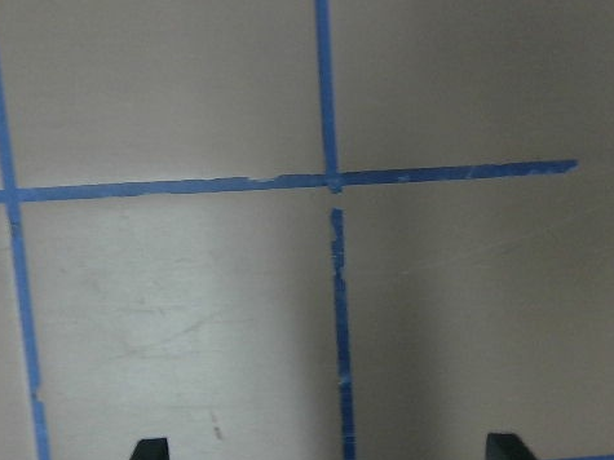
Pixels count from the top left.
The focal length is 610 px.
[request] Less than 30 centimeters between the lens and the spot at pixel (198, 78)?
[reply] No.
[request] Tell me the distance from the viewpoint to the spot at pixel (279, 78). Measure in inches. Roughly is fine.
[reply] Estimated at 17 inches.
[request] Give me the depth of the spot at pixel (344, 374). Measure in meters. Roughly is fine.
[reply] Depth: 0.46 meters.
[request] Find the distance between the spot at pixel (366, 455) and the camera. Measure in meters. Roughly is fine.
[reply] Estimated at 0.47 meters.
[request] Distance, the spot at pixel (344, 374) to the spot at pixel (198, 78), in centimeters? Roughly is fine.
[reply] Approximately 24 centimeters.
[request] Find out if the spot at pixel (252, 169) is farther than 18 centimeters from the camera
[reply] Yes.
